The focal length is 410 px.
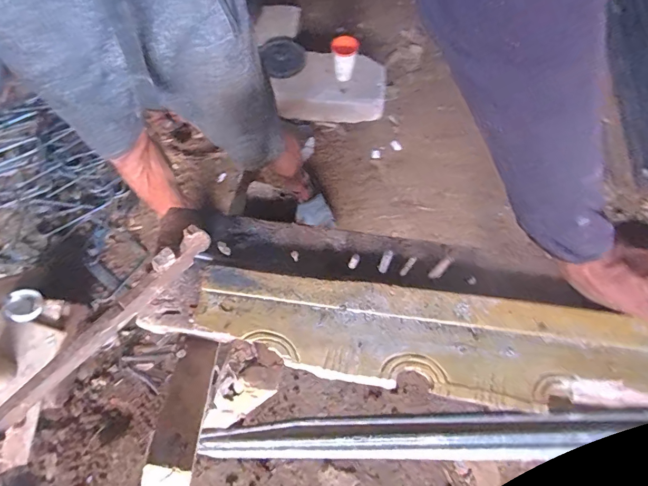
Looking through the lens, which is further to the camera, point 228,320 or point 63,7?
point 63,7

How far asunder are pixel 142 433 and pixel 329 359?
90.7 centimetres

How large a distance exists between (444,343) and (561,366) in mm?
100

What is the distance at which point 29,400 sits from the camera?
312 mm

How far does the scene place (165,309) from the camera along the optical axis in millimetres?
362

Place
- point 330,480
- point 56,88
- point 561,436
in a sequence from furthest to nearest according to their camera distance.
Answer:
1. point 330,480
2. point 56,88
3. point 561,436

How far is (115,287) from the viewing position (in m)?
1.171

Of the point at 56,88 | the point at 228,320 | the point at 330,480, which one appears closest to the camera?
the point at 228,320

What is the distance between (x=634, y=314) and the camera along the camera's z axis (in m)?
0.365

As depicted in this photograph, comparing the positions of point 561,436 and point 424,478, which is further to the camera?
point 424,478

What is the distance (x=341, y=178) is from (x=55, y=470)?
112.4 cm

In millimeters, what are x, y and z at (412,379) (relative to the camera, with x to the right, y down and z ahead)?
(215, 334, 1013)

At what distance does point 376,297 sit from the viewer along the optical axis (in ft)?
1.174

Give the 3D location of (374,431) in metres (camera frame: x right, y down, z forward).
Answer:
(0.069, 0.260, 0.568)

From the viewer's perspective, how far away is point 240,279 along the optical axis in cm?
35.5

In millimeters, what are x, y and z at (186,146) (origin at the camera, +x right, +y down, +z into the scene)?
(-461, -322, 1369)

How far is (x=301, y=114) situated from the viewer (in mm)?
1430

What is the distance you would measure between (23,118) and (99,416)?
1028 mm

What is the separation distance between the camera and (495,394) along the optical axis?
33.6 centimetres

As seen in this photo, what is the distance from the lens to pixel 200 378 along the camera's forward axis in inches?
14.19

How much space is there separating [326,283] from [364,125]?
3.664 ft

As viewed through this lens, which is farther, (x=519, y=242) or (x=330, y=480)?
(x=519, y=242)

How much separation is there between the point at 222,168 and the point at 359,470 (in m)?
0.956
